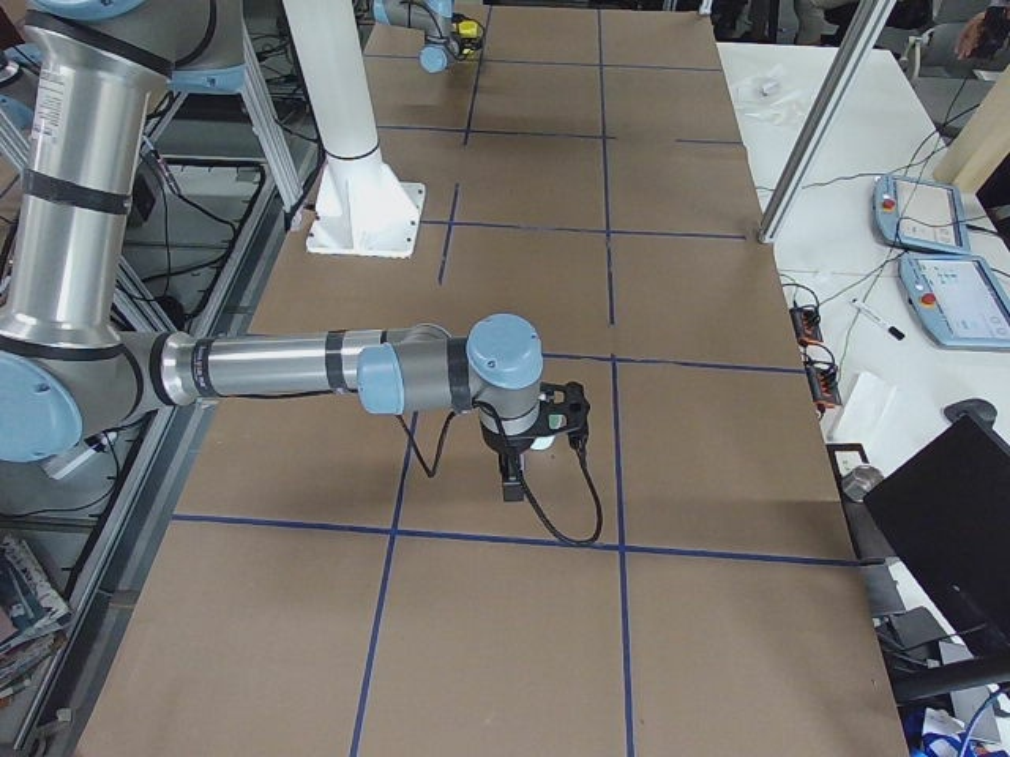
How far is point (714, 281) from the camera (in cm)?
136.9
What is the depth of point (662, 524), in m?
1.032
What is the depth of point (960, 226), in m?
1.609
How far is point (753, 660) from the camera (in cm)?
90.8
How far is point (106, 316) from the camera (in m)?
0.614
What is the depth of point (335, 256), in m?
1.406
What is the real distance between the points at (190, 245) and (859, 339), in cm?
246.8
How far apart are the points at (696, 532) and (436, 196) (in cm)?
104.6
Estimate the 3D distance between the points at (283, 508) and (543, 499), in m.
0.470
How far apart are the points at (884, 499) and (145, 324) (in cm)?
201.7
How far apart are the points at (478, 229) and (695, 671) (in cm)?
106.0
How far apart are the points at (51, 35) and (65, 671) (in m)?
1.770
